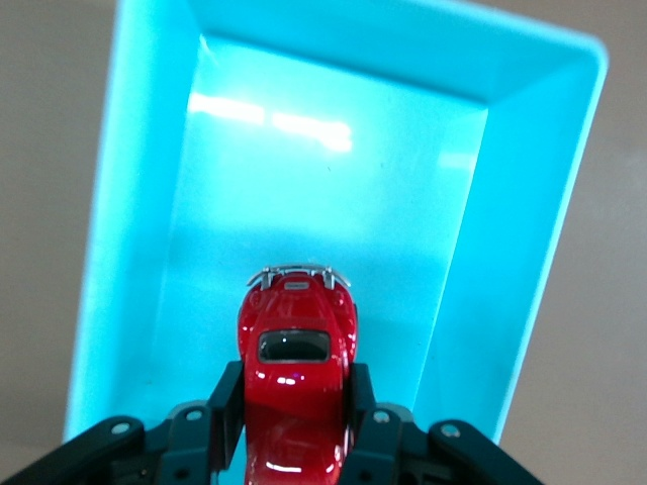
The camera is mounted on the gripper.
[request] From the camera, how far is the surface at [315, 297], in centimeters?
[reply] 15.0
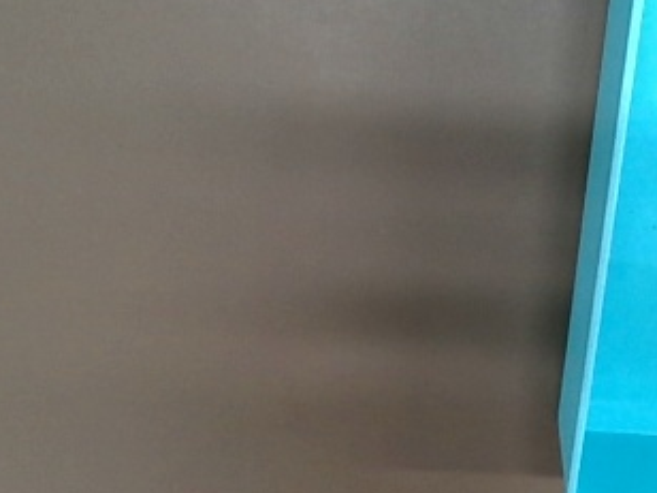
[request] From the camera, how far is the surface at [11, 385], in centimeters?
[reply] 54.6
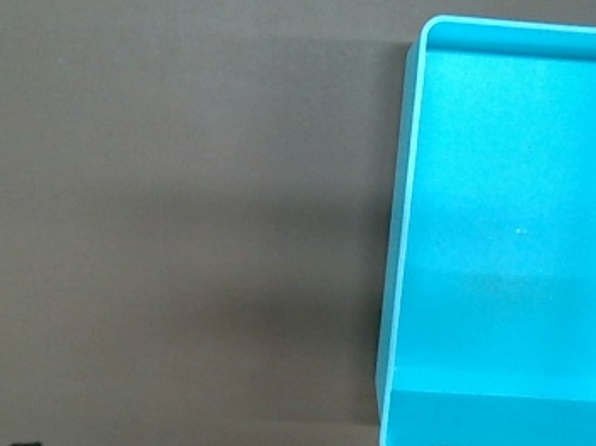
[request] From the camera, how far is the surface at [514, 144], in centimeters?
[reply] 54.7
